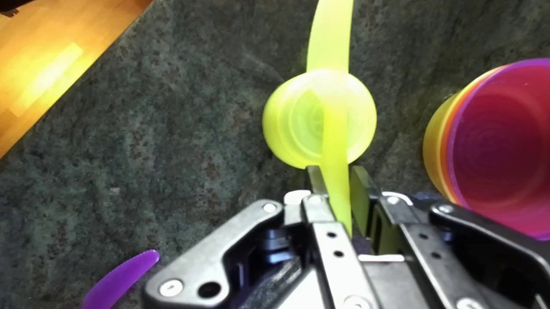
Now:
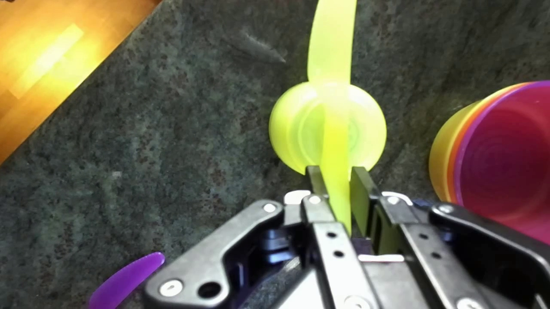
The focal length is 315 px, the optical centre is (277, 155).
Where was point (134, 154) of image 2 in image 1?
[128, 150]
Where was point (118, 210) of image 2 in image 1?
[112, 208]
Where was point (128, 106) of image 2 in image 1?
[121, 102]
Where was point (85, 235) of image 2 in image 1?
[78, 234]
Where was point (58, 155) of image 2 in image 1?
[51, 153]
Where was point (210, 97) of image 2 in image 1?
[202, 91]
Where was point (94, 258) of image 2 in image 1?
[87, 257]
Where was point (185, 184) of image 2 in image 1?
[179, 179]
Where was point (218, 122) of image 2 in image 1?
[210, 115]
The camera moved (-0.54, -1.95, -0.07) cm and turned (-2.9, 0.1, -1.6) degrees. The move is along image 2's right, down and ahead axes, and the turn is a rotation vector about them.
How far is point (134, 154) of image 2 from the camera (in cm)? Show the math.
Match in image 1: (128, 150)
Lens distortion: small
Without the rotation = (128, 150) rotated by (2.9, -0.1, 1.6) degrees = (127, 130)
Disparity in y = 130 - 154 = -24 px
Pixels from centre = 130 - 155 = -25 px
Depth = (focal length · move down - pixels from centre · move ahead) / disparity = (315 · (-1.95) - (-25) · (-0.07)) / (-24) = (-614.25 - 1.75) / (-24) = -616 / (-24) = 25.7 cm
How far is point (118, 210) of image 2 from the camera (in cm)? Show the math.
Match in image 1: (112, 208)
Lens distortion: small
Without the rotation = (112, 208) rotated by (2.9, -0.1, 1.6) degrees = (111, 187)
Disparity in y = 187 - 210 = -23 px
Pixels from centre = 187 - 155 = 32 px
Depth = (focal length · move down - pixels from centre · move ahead) / disparity = (315 · (-1.95) - 32 · (-0.07)) / (-23) = (-614.25 - (-2.24)) / (-23) = -612.01 / (-23) = 26.6 cm
